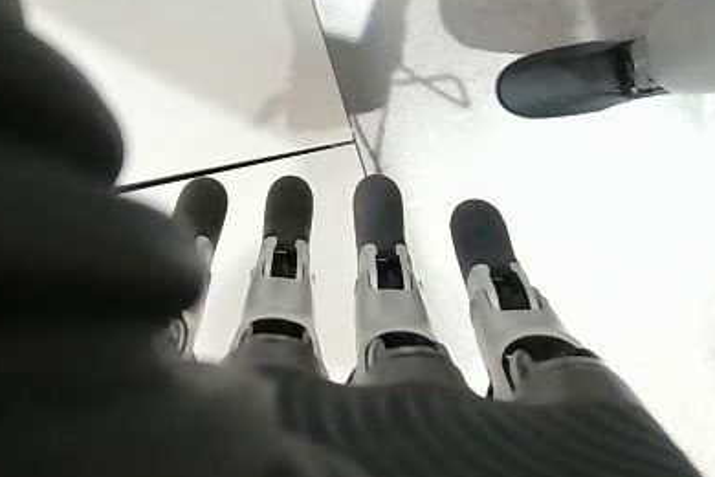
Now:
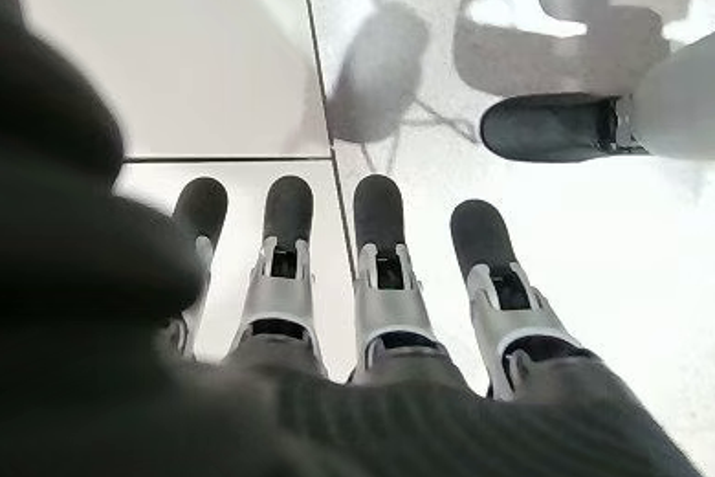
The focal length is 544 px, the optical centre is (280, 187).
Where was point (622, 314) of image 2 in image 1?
[660, 252]
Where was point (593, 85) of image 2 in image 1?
[604, 31]
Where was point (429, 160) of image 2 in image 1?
[449, 127]
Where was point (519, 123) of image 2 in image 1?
[535, 80]
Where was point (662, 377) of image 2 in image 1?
[707, 307]
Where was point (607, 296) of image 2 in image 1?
[643, 236]
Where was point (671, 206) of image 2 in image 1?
[697, 140]
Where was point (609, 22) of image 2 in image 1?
out of view
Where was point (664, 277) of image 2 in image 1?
[698, 211]
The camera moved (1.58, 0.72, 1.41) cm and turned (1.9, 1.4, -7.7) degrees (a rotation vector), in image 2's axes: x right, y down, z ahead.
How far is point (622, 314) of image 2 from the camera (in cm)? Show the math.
Match in image 1: (660, 252)
Lens distortion: small
With the camera's turn undone = (660, 252) rotated by (-1.9, -1.4, 7.7) degrees = (630, 318)
Disparity in x = 630 - 622 = 8 px, too small to triangulate
Estimated depth ≈ 51.9 cm
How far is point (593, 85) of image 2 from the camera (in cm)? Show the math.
Match in image 1: (604, 31)
Lens distortion: small
With the camera's turn undone = (604, 31) rotated by (-1.9, -1.4, 7.7) degrees = (600, 95)
Disparity in y = 95 - 85 = 10 px
Pixels from centre = 95 - 187 = -92 px
Depth = (focal length × move down - pixels from centre × move ahead) / disparity = (544 × 0.72 - (-92) × 1.41) / 10 = (391.68 - (-129.72)) / 10 = 521.4 / 10 = 52.1 cm
